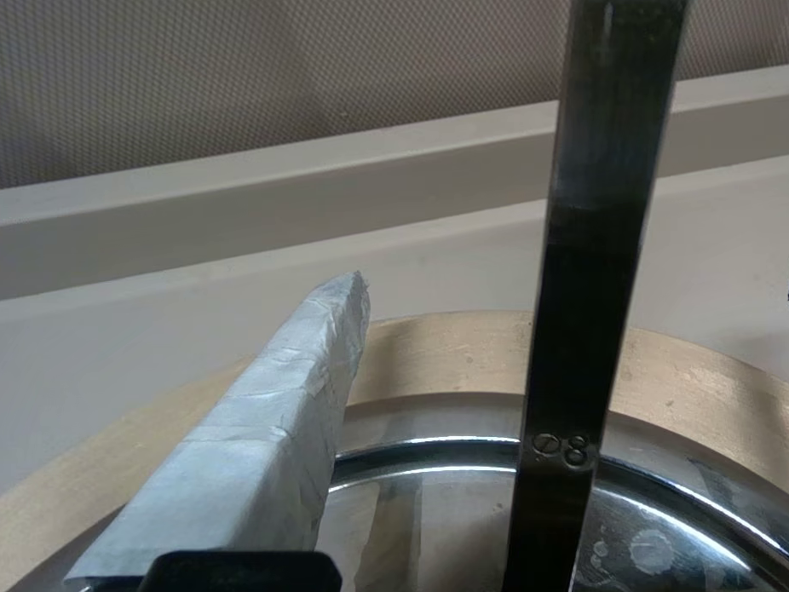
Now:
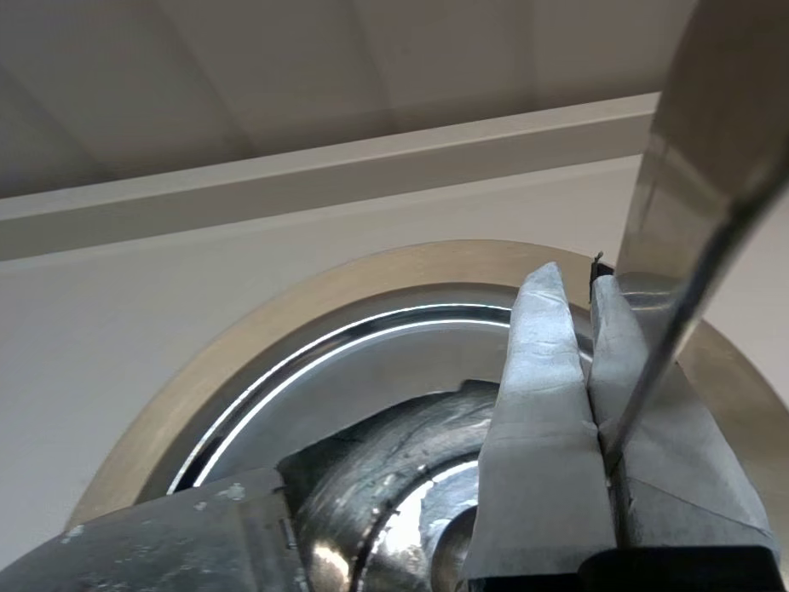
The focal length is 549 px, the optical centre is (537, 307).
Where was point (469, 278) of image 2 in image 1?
[455, 381]
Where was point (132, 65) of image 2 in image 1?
out of view
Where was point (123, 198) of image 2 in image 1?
out of view
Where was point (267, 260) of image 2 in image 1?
[84, 361]
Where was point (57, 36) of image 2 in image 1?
out of view
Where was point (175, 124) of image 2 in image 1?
out of view
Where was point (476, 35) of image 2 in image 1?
out of view
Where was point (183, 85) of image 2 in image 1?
out of view
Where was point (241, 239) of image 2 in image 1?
[39, 325]
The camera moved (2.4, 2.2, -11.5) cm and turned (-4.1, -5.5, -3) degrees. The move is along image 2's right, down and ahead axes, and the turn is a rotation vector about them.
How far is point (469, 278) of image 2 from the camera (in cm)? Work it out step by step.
Match in image 1: (455, 381)
Lens distortion: small
With the camera's turn undone = (455, 381) rotated by (4.1, 5.5, 3) degrees = (506, 338)
Parallax in y = 338 - 278 = 60 px
Pixels from centre = 338 - 307 = 31 px
Depth = (focal length * move down - pixels from centre * move ahead) / parallax = (549 * 2.2 - 31 * (-11.5)) / 60 = (1207.8 - (-356.5)) / 60 = 1564.3 / 60 = 26.1 cm
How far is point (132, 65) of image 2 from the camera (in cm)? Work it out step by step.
Match in image 1: out of view, so can't triangulate
Estimated depth ~ 25.5 cm
